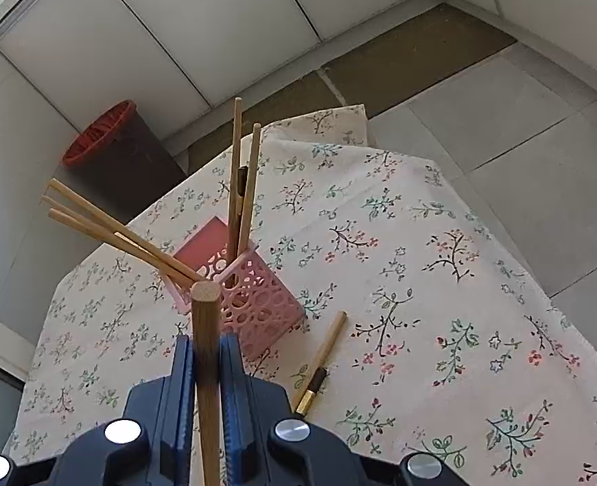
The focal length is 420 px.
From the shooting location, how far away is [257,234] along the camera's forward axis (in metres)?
0.478

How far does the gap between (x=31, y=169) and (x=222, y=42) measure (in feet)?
2.091

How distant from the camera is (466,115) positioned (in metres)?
0.814

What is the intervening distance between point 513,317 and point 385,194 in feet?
0.617

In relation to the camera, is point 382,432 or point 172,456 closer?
point 172,456

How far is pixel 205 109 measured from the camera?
48.87 inches

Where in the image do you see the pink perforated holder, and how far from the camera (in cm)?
(260, 304), 34.4 cm

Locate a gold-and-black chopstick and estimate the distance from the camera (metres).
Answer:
(318, 366), 0.329 metres

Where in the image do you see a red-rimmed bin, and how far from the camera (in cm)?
(116, 150), 96.8 cm

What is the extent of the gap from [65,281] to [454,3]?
1.249m

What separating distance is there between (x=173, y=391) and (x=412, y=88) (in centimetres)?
101.1

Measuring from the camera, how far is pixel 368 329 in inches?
13.23

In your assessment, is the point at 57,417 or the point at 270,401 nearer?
the point at 270,401

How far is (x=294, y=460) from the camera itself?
7.4cm

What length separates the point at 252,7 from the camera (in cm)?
105.1

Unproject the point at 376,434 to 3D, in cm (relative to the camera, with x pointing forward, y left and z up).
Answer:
(27.6, -6.0, -13.3)

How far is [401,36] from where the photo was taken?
1.131 metres

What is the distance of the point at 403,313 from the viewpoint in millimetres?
330

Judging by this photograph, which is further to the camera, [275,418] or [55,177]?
[55,177]

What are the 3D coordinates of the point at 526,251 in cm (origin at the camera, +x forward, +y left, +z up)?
(57.7, -35.1, -1.2)
